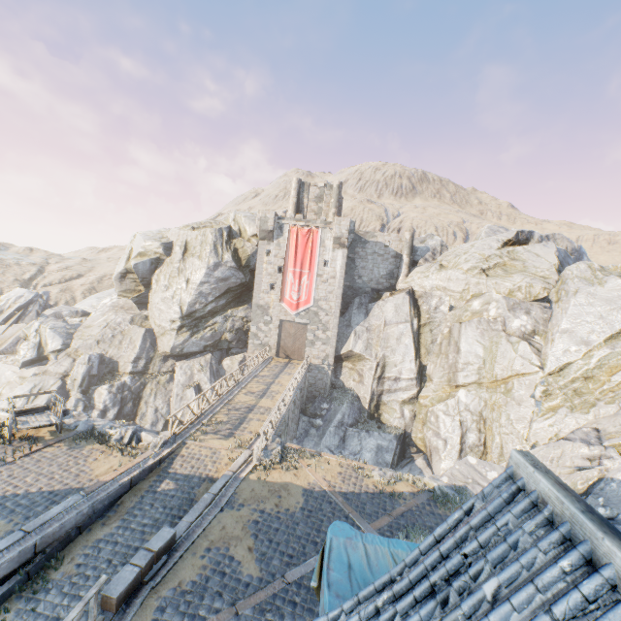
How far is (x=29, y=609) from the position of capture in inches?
311

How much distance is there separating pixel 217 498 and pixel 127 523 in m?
2.93

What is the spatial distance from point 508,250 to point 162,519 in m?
32.7

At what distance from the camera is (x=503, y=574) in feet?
7.52

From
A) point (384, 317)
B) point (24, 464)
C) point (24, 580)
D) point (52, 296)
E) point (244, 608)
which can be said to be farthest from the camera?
point (52, 296)

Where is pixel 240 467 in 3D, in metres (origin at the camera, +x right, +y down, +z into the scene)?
(-2.90, 6.47, 12.81)

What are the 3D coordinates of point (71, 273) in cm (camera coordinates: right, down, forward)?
(-4420, -690, 5738)

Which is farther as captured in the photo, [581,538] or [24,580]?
[24,580]

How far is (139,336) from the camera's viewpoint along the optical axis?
1341 inches

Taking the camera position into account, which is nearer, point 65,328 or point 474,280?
point 474,280

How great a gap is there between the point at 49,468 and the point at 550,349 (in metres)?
26.2

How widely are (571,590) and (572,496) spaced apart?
2.16 ft

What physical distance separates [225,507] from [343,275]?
2354 centimetres

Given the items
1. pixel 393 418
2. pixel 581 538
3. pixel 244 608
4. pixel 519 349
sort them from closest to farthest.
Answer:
pixel 581 538 → pixel 244 608 → pixel 519 349 → pixel 393 418

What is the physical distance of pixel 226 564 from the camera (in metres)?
8.55

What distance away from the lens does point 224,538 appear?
9.40 m

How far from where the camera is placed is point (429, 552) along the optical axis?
9.80 ft

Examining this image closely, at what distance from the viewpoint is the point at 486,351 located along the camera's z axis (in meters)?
23.0

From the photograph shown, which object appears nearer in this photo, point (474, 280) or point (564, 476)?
point (564, 476)

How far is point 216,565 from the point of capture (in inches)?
334

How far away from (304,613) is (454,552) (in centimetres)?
712

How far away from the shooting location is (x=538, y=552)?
2242 millimetres

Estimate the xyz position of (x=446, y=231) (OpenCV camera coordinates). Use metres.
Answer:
(27.21, -15.78, 61.97)
